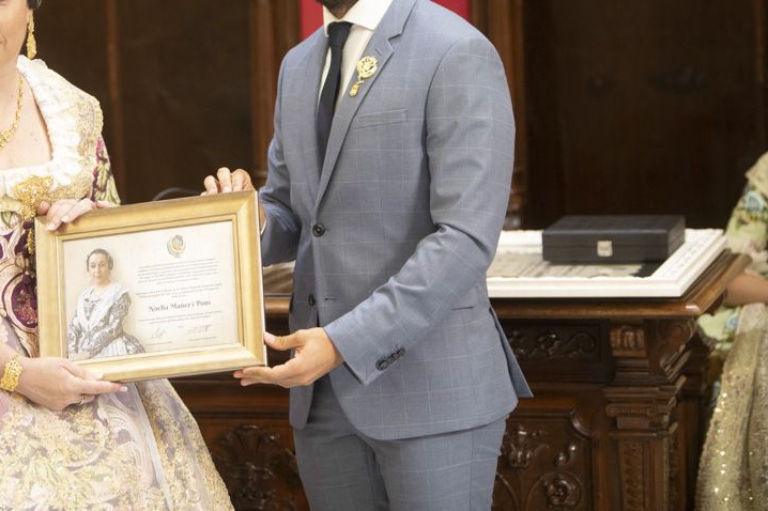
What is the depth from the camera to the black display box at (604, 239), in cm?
348.0
